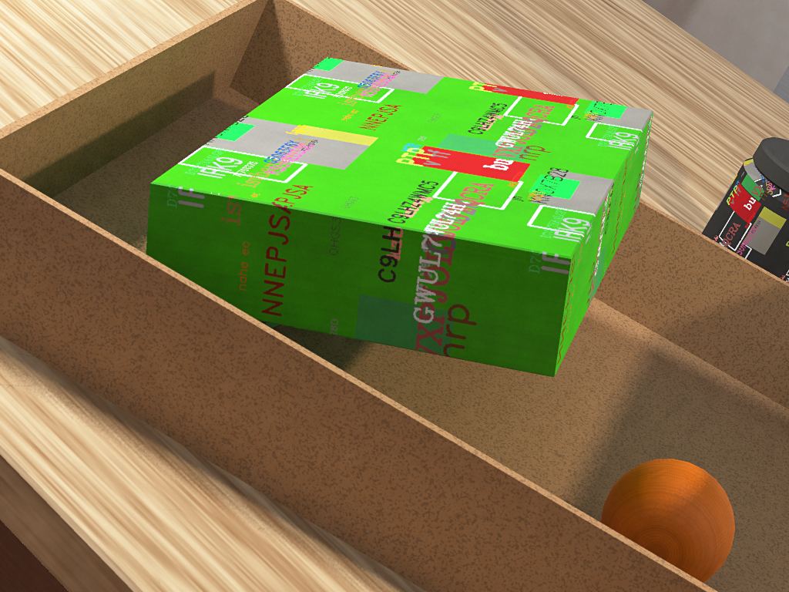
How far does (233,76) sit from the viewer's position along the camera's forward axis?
4.181 ft

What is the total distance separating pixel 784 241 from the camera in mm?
1260

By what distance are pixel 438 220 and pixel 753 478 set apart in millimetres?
335

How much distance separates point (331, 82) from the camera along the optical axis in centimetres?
111.9

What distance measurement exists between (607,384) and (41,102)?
37.5 centimetres

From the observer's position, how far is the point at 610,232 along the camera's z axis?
3.341 feet

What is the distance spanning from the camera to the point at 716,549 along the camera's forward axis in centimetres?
94.8

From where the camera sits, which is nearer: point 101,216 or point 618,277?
point 101,216

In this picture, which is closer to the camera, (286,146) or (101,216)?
(286,146)

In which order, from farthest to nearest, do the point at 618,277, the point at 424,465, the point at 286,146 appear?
the point at 618,277, the point at 286,146, the point at 424,465

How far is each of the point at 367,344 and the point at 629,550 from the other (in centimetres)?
25.3

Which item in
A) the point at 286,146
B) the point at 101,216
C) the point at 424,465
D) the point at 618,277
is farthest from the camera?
the point at 618,277

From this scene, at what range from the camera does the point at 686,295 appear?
1231mm

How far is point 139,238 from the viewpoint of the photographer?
1.053m

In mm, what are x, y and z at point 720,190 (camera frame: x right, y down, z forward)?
(258, -84, 1538)

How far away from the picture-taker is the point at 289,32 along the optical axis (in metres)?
1.252

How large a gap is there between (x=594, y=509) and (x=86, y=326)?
29.3 centimetres

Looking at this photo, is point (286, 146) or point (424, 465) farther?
point (286, 146)

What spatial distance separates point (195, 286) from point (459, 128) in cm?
22.8

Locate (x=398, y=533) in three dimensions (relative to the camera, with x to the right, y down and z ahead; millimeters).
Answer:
(2, 109, 891)

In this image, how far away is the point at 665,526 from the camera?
3.085ft

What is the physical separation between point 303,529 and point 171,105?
36.5cm

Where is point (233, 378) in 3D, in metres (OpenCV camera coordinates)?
(-0.074, 0.038, 0.890)
